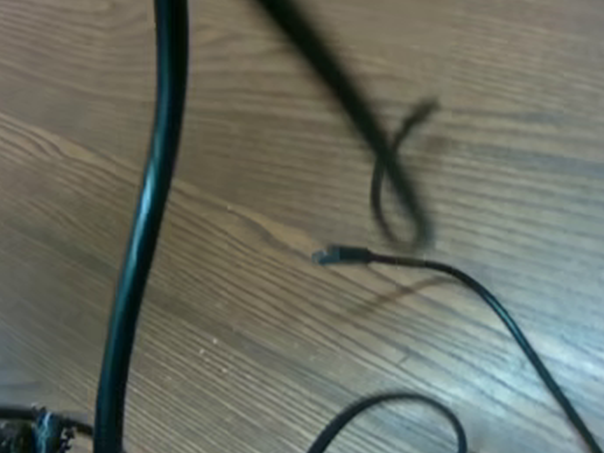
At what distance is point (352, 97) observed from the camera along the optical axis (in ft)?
1.237

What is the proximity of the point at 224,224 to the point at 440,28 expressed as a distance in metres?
0.191

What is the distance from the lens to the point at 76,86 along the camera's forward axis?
1.543 feet

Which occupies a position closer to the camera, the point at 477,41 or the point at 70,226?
the point at 477,41

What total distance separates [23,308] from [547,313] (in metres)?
0.352

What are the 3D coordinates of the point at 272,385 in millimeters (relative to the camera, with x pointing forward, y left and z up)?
(332, 17, -94)

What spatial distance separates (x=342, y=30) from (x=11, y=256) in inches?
11.60

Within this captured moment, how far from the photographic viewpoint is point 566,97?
0.326 metres

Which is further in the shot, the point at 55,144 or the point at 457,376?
the point at 55,144

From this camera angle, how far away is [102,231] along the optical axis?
0.413m

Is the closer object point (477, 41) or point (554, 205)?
point (554, 205)

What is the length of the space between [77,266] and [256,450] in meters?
0.187

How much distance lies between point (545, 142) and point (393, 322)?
0.447 feet

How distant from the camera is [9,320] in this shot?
41.7 cm

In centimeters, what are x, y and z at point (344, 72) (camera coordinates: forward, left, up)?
(38.6, -2.9, 10.4)

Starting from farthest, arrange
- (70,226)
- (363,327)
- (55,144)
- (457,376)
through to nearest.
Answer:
(55,144) > (70,226) > (363,327) > (457,376)

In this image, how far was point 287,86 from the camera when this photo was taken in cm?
39.8

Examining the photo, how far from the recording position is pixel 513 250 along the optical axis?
0.308 m

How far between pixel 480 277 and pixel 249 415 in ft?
0.510

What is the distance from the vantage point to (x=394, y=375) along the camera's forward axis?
30.9 centimetres

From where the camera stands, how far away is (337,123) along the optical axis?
1.228ft

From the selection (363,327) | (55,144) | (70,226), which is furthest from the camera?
(55,144)

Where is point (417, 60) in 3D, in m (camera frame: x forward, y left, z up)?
(0.369, -0.075, 0.108)
